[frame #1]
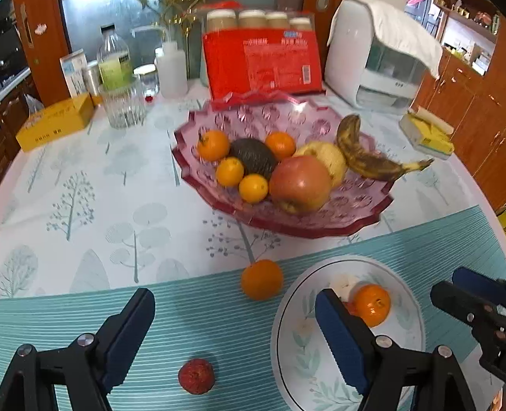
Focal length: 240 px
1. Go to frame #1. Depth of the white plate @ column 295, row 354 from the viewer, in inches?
7.6 in
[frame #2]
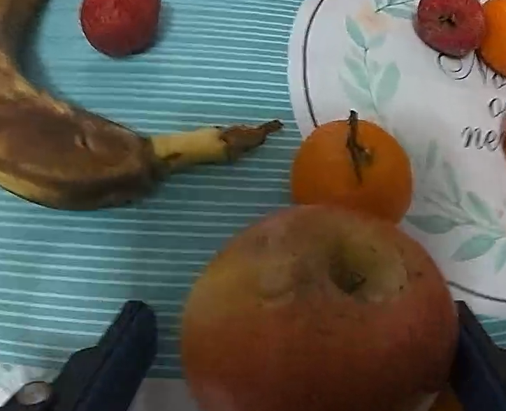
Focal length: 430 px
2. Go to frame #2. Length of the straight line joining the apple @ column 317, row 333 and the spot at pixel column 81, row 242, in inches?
3.5 in
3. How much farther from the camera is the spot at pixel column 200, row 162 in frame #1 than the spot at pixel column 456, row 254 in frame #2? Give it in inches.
4.9 in
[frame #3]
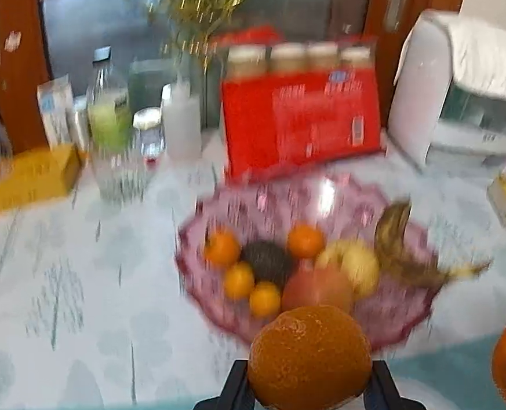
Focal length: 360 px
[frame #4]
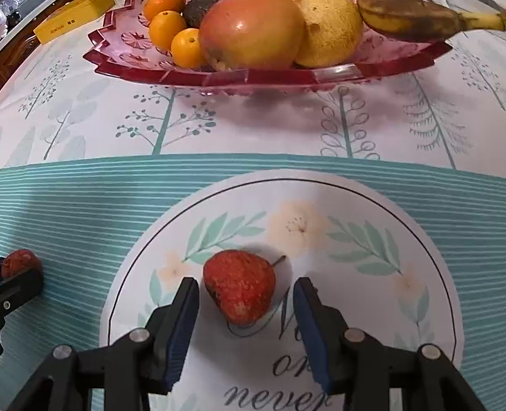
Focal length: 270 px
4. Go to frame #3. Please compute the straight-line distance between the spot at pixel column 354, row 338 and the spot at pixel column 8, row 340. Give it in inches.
16.5 in
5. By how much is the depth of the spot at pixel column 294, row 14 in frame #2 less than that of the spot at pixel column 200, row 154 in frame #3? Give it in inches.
17.5 in
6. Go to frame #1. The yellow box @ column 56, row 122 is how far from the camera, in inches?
13.5 in
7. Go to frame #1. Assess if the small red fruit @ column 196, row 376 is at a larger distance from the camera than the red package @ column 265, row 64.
no
